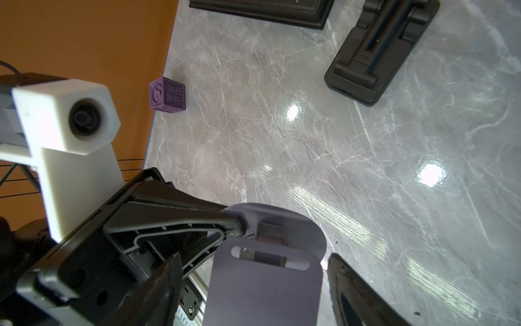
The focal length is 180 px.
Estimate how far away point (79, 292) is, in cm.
9.5
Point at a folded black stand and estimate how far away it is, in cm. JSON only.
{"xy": [377, 50], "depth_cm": 20.3}
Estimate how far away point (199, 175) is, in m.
0.409
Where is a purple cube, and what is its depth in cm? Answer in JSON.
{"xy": [168, 94], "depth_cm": 38.9}
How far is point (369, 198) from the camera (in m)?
0.238
